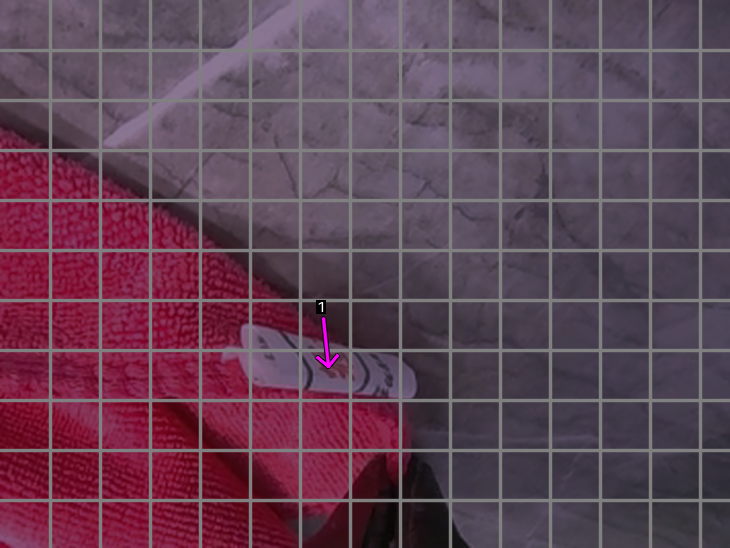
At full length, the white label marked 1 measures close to 3 cm.
